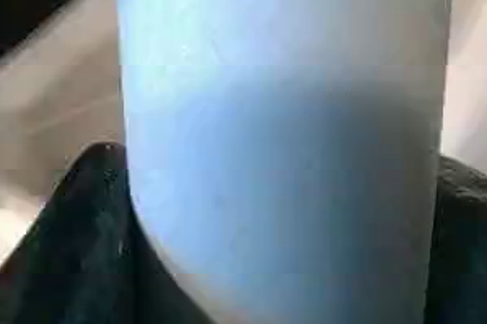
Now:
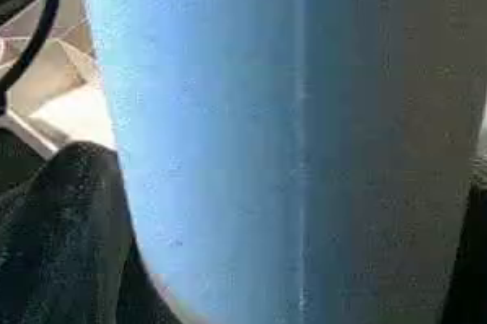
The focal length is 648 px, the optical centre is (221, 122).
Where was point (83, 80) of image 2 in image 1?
out of view
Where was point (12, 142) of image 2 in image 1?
out of view
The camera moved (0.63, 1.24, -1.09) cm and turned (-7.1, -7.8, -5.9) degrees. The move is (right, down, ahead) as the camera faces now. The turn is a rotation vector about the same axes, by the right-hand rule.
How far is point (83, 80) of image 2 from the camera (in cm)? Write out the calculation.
Same point in image 1: out of view, so can't triangulate
Depth by eye ≈ 34.1 cm
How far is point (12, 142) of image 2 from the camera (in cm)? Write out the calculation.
Same point in image 1: out of view, so can't triangulate
Depth by eye ≈ 35.0 cm
